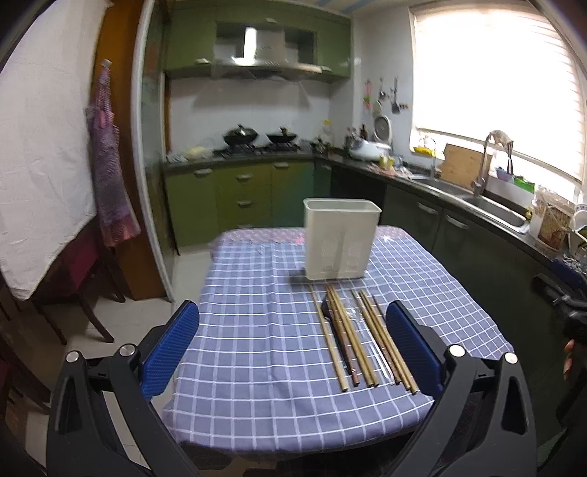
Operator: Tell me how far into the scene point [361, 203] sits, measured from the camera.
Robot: Approximately 459 mm.
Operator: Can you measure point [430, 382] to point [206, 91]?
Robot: 2429 mm
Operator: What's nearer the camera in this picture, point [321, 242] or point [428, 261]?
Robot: point [321, 242]
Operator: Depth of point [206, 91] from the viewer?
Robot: Close to 1744 mm.
